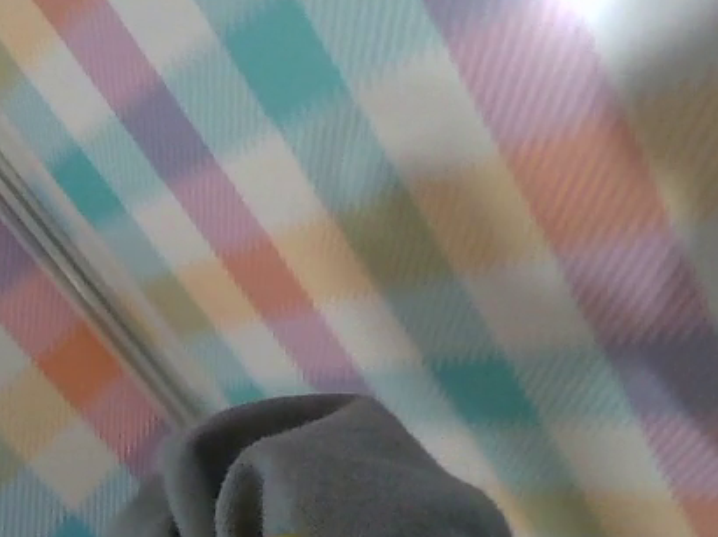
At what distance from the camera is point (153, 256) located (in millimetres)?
765

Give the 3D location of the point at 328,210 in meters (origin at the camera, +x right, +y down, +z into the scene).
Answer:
(-0.027, -0.048, 0.586)

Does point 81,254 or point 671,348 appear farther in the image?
point 81,254

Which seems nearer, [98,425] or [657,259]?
[657,259]

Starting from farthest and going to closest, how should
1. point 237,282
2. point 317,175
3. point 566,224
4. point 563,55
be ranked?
1. point 237,282
2. point 317,175
3. point 566,224
4. point 563,55

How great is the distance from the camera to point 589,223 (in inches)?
18.59

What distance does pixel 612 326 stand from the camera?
0.515 meters

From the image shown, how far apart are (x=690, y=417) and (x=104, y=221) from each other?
0.622 metres

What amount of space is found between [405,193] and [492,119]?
98mm

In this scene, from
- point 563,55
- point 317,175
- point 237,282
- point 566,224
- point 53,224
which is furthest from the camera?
point 53,224

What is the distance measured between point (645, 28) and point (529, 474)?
1.452ft

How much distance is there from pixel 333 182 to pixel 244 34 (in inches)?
5.19

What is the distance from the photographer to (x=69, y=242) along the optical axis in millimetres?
840

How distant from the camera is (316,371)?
74.6 cm

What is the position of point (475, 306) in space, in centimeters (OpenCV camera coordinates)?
(9.6, 3.3, 57.1)

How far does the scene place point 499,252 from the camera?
524mm

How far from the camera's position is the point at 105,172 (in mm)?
713

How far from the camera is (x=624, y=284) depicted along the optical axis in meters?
0.487

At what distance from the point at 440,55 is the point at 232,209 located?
27.4cm

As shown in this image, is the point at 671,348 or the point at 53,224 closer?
the point at 671,348

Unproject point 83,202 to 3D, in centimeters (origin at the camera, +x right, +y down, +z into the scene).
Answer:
(-31.3, -7.5, 76.8)

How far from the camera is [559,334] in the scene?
0.545m

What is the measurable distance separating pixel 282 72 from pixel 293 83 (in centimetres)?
1.1
